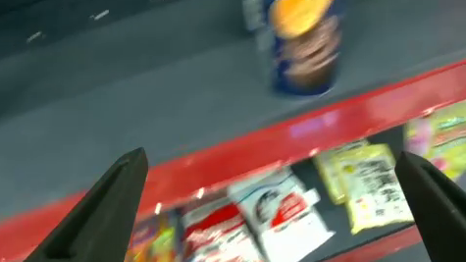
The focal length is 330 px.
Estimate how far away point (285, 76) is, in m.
0.279
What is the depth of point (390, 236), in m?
0.638
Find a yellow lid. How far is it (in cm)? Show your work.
Pixel: (299, 8)
Edges: (271, 15), (323, 15)
Span in pixels = 323 - 271 = 52 px
Real span ≈ 3.8 cm
Depth = focal length · real span / span in pixels = 330 · 3.8 / 52 = 24.1 cm
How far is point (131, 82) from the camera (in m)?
0.365
